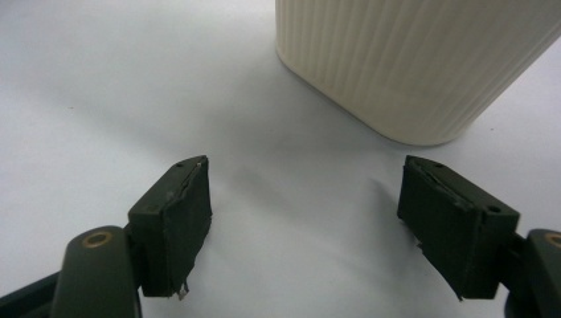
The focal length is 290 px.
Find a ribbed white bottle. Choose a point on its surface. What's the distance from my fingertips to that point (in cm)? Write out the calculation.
Where the fingertips would meet: at (302, 175), depth ≈ 11.2 cm
Ribbed white bottle: at (413, 61), depth ≈ 8.6 cm
Forward = object depth - fingertip depth = 8.6 - 11.2 = -2.6 cm
Right of the fingertips ≈ 3.1 cm
Down from the fingertips ≈ -3.6 cm
Total distance = √(forward² + right² + down²) = √((-2.6)² + 3.1² + (-3.6)²) = 5.4 cm
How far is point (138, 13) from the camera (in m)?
0.16
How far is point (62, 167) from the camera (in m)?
0.12
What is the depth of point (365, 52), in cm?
9.6
